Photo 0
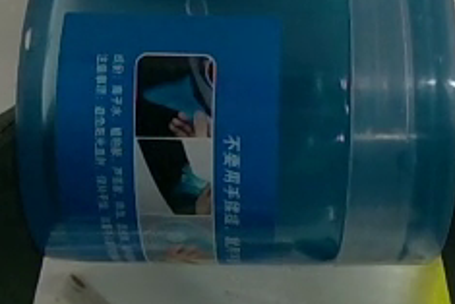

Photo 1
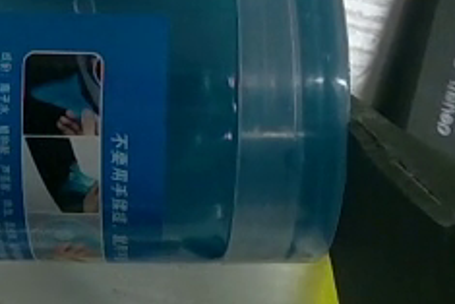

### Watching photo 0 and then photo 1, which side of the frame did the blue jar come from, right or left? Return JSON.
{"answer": "right"}

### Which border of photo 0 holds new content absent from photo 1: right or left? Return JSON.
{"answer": "left"}

